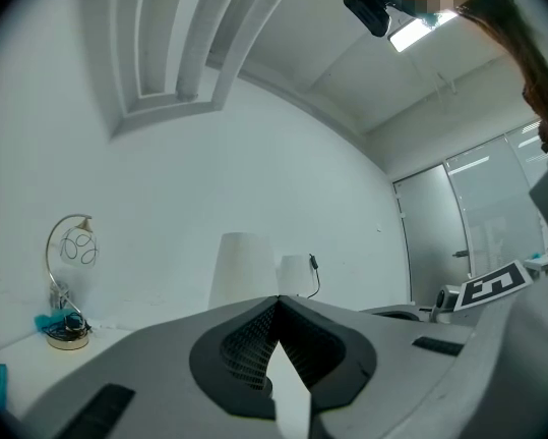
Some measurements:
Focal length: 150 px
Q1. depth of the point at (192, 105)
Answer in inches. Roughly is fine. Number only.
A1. 30

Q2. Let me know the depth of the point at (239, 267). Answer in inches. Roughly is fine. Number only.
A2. 11

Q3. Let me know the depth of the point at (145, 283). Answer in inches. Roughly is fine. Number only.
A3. 19

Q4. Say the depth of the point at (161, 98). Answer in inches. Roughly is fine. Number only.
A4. 26

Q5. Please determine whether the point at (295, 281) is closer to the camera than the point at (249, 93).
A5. Yes.

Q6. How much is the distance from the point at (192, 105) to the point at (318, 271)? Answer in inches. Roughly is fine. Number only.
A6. 51

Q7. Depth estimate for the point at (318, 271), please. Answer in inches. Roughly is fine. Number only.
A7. 36

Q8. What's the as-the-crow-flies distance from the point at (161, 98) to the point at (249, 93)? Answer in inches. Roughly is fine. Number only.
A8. 26

